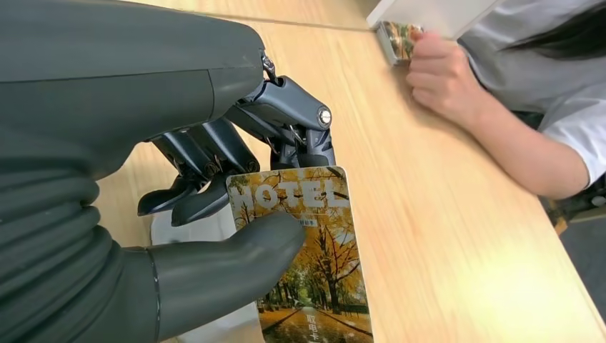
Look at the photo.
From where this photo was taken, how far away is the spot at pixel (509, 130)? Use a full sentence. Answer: The spot at pixel (509, 130) appears at a camera distance of 45.2cm.
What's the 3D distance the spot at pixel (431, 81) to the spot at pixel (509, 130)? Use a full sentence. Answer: The spot at pixel (509, 130) lies at a distance from the spot at pixel (431, 81) of about 15.0cm.
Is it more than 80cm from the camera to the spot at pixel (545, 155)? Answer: No.
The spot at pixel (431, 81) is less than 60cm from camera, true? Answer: Yes.
